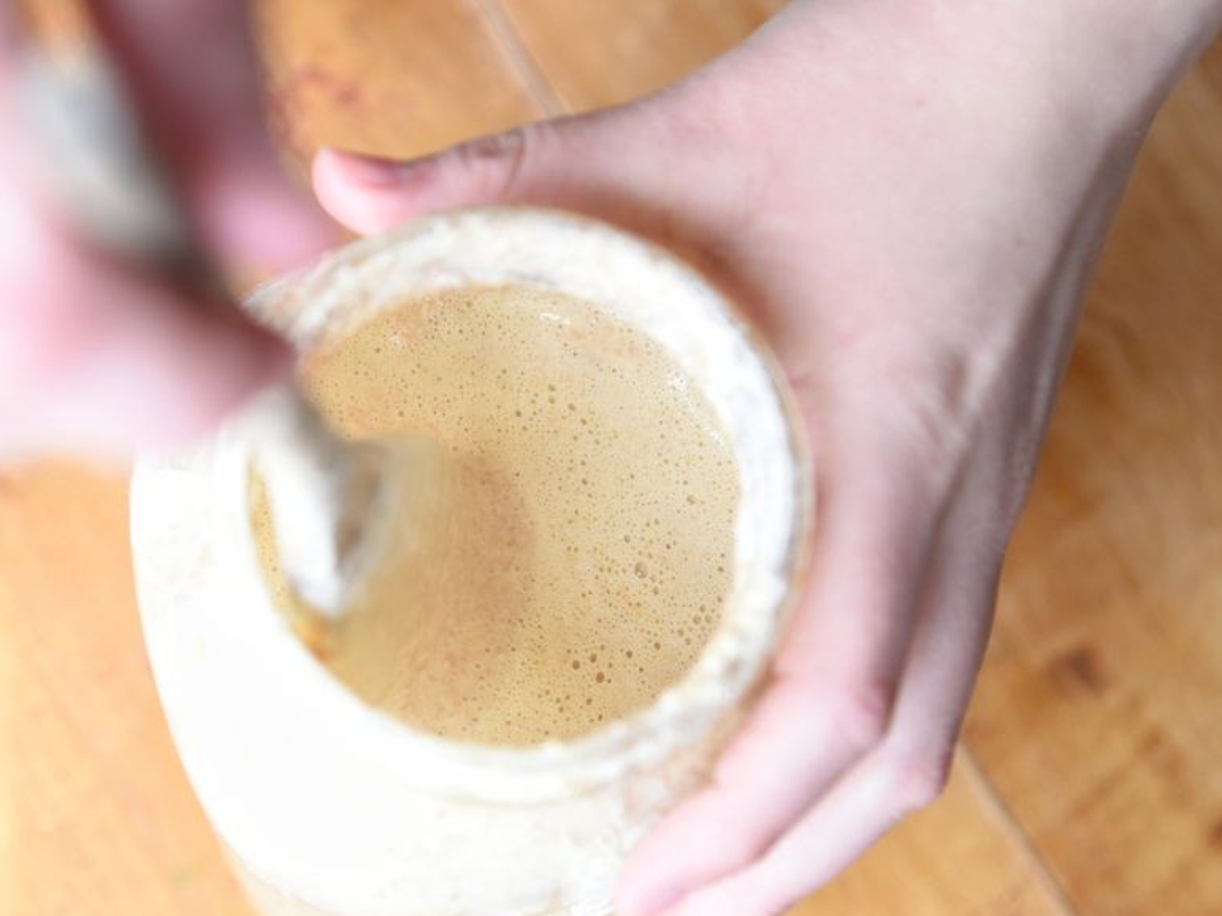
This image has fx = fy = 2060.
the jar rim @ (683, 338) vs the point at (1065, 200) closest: The jar rim @ (683, 338).
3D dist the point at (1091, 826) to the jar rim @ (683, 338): 0.19 m.
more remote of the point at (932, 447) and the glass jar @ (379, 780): The point at (932, 447).
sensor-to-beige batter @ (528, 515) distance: 0.36 m.
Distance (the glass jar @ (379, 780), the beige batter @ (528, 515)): 0.06 m.
